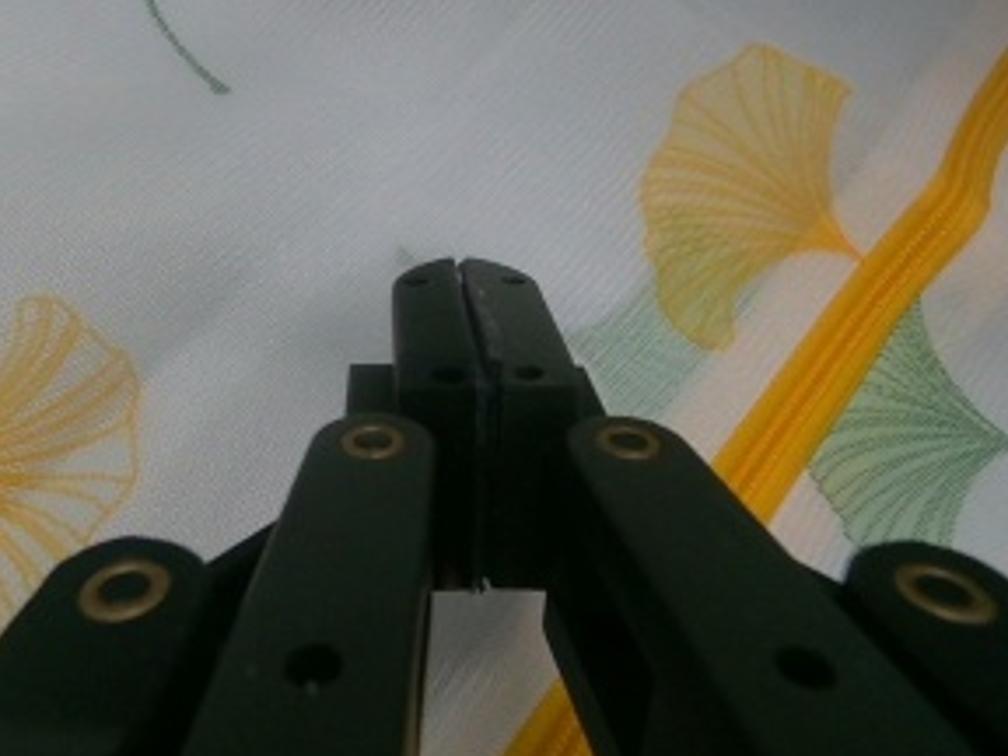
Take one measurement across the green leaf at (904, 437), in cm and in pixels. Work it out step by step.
Physical size ≈ 2.1 cm
Edge pixels: (854, 398), (967, 486)
Apparent size = √((967 - 854)² + (486 - 398)²) = 143 px
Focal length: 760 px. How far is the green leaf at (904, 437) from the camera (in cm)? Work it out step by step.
Depth = focal length × physical size / apparent size = 760 × 2.1 / 143 = 11.2 cm
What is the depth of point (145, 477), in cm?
10.2
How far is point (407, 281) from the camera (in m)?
0.101
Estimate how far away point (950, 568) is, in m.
0.061
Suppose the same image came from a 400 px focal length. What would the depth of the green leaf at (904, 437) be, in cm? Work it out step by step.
Depth = focal length × physical size / apparent size = 400 × 2.1 / 143 = 5.9 cm
